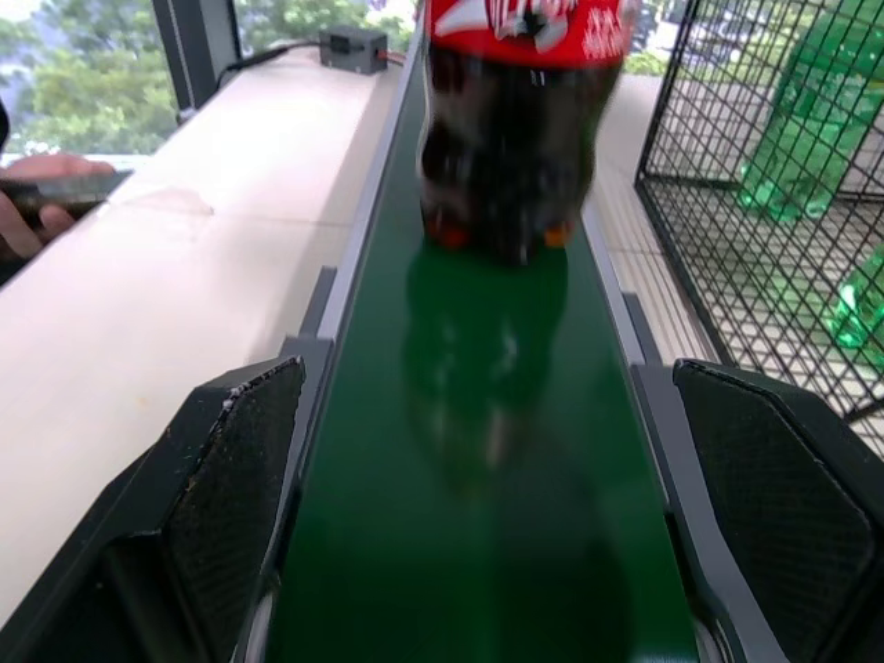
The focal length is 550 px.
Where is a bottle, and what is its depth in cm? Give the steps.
Location: (511, 154)
Endpoints: (424, 128), (598, 133)
Size in pixels = sqrt((598 - 424)**2 + (133 - 128)**2) = 174 px
True size ~ 6.0 cm
Depth = focal length * true size / size in pixels = 550 * 6.0 / 174 = 19.0 cm
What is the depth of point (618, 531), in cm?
11.3
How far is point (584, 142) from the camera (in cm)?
17.7
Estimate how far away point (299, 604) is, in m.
0.10
